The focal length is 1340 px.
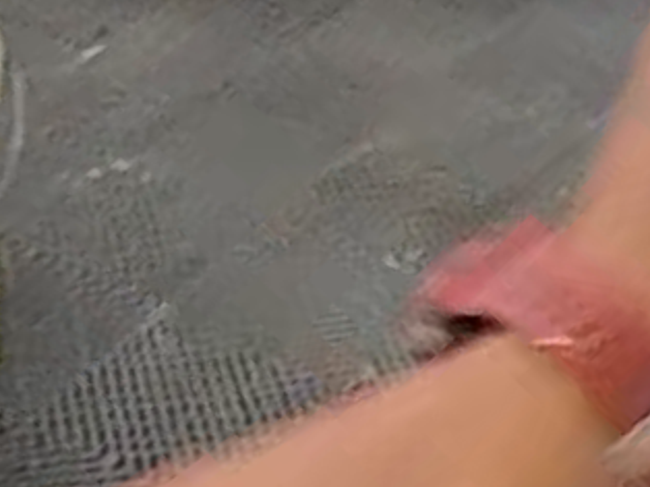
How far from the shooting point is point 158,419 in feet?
3.908

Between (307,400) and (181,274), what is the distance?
20.9 cm

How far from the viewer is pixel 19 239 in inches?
52.51

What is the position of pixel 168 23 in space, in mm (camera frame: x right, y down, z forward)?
(-206, -287, 1783)

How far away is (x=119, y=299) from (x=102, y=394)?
0.457ft

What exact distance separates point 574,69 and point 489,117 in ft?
0.515

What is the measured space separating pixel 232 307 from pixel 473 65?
20.63 inches

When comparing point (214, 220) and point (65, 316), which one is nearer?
point (65, 316)

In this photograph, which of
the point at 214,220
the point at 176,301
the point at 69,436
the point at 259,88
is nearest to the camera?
the point at 69,436

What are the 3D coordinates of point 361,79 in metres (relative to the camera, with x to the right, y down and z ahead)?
(0.049, -0.222, 1.860)

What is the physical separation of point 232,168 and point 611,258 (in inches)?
52.85

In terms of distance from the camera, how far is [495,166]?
1.656m

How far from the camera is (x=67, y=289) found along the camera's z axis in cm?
130.2

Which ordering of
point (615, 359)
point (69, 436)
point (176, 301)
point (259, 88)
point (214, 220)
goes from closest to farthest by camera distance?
point (615, 359) → point (69, 436) → point (176, 301) → point (214, 220) → point (259, 88)

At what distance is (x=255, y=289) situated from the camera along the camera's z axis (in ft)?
4.495

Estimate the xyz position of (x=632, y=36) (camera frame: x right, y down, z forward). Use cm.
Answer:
(40.4, -27.0, 182.0)

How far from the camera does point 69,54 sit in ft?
5.441

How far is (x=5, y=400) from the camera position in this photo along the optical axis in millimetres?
1162

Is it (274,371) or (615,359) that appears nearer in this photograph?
(615,359)

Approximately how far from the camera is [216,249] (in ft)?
4.595

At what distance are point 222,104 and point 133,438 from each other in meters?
0.596

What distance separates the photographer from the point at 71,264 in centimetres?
133.6

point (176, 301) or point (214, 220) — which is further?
point (214, 220)
